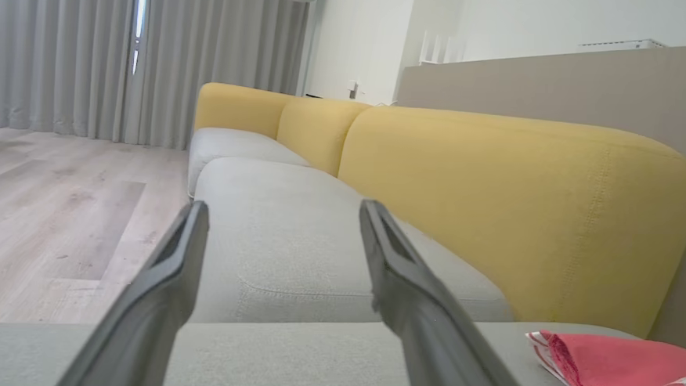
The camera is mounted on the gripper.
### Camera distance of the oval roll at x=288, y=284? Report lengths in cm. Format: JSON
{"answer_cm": null}

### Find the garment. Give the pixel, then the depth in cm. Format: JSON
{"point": [641, 385], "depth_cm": 39}

